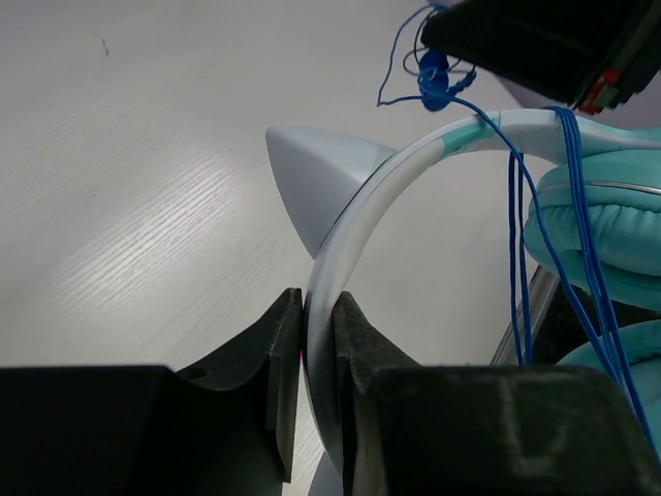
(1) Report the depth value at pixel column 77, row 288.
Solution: 0.31 metres
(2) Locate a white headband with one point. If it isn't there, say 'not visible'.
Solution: column 341, row 238
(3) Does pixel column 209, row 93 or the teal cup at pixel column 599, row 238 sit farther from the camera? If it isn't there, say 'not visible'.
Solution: pixel column 209, row 93
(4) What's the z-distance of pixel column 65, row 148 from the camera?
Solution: 0.33 metres
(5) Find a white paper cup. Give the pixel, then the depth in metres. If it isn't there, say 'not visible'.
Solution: not visible
